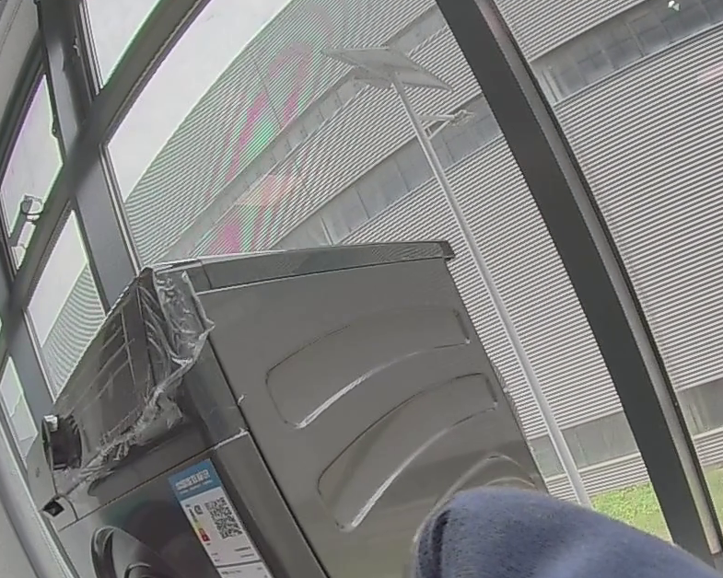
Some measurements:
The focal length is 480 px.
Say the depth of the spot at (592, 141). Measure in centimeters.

82.2 centimeters

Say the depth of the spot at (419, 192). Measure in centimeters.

104.0 centimeters

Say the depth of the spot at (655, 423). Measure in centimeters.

66.7 centimeters

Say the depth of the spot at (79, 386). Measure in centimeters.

40.6 centimeters

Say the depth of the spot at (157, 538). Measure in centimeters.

36.7 centimeters

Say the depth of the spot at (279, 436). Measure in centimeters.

32.1 centimeters

